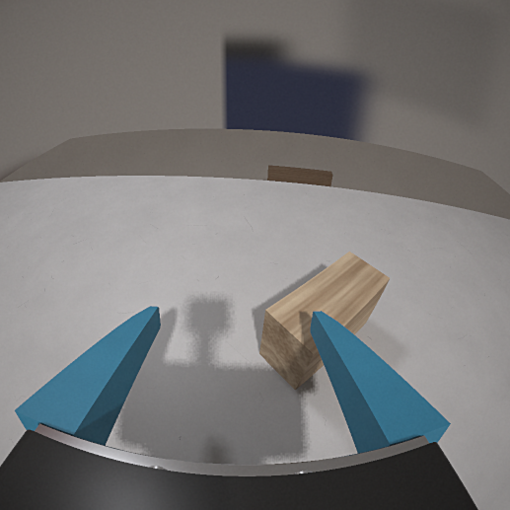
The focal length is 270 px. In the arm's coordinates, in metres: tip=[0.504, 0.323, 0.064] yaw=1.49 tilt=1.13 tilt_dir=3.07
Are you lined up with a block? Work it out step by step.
Block: pixel (326, 295)
Spot straight below the gripper: (235, 377)
Error right in the picture ~ 0.064 m
Error up in the picture ~ 0.034 m
Picture right, in the arm's axes = (cos(yaw), sin(yaw)) = (cos(1.49), sin(1.49)) = (0.081, 0.997)
Picture up, in the arm's axes = (-sin(yaw), cos(yaw)) = (-0.997, 0.081)
Move = error right * picture right + error up * picture up = 0.064 * (0.081, 0.997) + 0.034 * (-0.997, 0.081) = (-0.029, 0.067) m
Target = tip + move = (0.504, 0.323) + (-0.029, 0.067) = (0.475, 0.390) m
Distance to move = sqrt((-0.029)**2 + 0.067**2) = 0.073 m
Lined up (within 0.02 m)? 0.073 >= 0.02, so no
